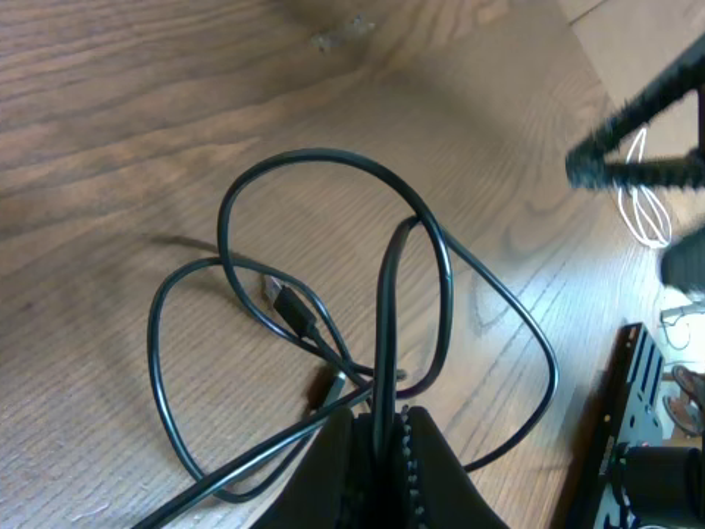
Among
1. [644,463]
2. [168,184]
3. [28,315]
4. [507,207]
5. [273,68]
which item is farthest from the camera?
[507,207]

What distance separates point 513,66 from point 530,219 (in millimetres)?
205

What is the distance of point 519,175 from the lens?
19.66 inches

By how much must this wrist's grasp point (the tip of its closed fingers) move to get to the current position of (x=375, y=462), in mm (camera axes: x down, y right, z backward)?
(-1, -1, 15)

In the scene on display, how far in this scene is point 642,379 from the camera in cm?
48.6

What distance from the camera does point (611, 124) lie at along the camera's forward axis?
0.183 metres

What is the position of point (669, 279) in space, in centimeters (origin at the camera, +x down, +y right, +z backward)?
(0.4, 8.9, -12.8)

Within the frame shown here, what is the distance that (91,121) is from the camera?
253 millimetres

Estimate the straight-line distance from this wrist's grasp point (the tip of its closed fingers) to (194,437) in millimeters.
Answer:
174

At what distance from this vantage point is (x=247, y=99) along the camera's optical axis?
0.316 meters

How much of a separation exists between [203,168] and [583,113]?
579mm

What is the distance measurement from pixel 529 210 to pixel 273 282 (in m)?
0.315

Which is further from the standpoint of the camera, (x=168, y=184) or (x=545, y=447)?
(x=545, y=447)

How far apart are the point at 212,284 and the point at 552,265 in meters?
0.362

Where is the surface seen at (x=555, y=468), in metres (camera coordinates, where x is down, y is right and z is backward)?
(0.176, 0.176, -0.401)

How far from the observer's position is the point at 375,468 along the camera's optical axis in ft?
0.260

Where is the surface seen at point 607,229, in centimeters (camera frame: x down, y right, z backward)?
(-4.5, 32.9, -59.6)

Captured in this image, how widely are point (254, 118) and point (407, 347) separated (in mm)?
187

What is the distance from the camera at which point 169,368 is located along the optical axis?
0.242 metres

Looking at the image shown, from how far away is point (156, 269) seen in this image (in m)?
0.252

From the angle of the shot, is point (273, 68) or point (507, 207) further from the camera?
point (507, 207)

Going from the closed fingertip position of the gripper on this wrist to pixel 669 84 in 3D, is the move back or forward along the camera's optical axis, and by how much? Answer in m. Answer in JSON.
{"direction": "forward", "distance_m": 0.080}

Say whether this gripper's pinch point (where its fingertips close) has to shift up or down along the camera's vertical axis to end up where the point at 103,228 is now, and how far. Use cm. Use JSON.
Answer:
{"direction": "up", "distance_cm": 5.2}

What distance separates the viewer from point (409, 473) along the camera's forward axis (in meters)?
0.071

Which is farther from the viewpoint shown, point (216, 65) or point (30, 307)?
point (216, 65)

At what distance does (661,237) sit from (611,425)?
398mm

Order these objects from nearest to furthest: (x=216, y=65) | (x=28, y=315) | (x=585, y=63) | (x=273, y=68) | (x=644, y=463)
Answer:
(x=28, y=315) < (x=216, y=65) < (x=273, y=68) < (x=644, y=463) < (x=585, y=63)
